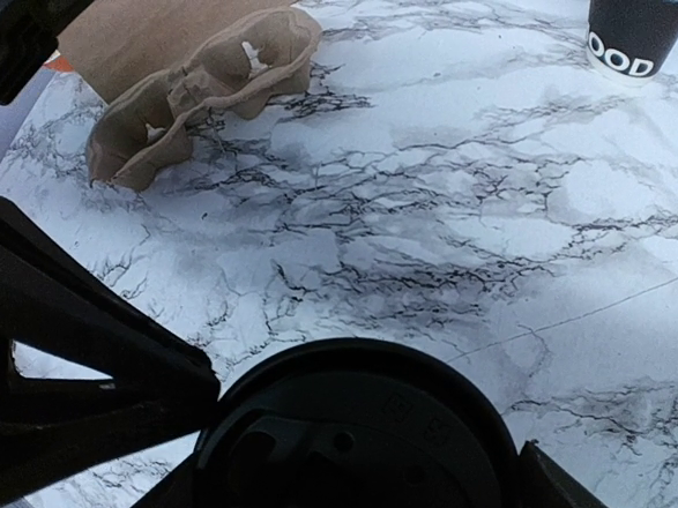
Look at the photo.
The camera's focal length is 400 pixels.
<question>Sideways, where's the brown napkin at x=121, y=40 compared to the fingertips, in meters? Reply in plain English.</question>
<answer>The horizontal offset in the image from the tool tip to the brown napkin at x=121, y=40 is 0.224 meters to the left.</answer>
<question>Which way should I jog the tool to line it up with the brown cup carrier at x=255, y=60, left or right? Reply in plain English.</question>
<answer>With respect to the fingers, the brown cup carrier at x=255, y=60 is located on the left.</answer>
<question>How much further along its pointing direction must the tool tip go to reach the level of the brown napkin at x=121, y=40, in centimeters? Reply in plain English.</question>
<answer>Along where the gripper points, the separation between its tips and the brown napkin at x=121, y=40 is 29.3 centimeters.</answer>
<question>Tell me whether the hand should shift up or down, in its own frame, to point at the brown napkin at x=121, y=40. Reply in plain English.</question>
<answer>In the gripper frame, pointing straight at the brown napkin at x=121, y=40 requires the gripper to move up.</answer>
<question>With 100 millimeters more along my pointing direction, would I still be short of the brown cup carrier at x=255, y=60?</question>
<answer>yes</answer>
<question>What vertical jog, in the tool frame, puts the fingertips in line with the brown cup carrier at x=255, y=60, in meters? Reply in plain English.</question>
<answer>The gripper's vertical error to the brown cup carrier at x=255, y=60, expressed in its own frame, is 0.120 meters up.</answer>
